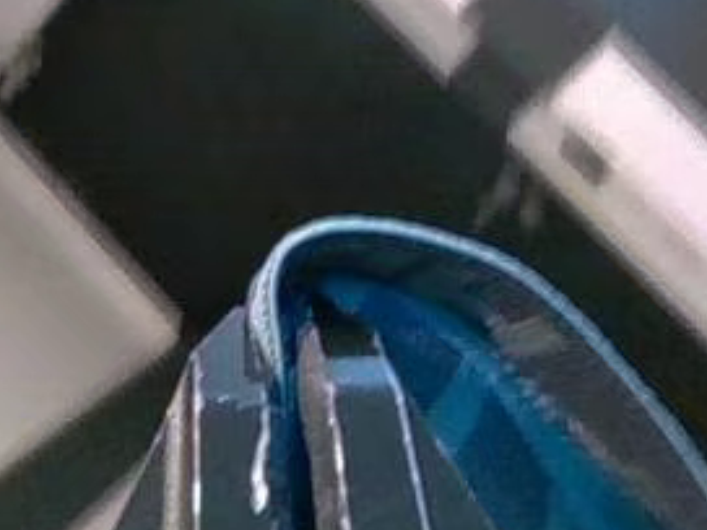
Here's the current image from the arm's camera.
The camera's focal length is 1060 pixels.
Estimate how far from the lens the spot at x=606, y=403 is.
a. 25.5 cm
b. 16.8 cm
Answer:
b. 16.8 cm
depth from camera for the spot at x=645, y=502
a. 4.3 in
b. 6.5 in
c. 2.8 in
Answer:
b. 6.5 in
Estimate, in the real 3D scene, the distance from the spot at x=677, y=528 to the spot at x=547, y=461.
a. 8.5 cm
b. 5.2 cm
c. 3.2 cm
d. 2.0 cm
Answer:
d. 2.0 cm
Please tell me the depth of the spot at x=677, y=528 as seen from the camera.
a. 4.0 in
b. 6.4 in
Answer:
b. 6.4 in
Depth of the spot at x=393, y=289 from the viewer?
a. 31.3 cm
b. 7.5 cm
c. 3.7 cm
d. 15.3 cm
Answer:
d. 15.3 cm
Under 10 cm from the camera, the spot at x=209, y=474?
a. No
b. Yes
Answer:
b. Yes
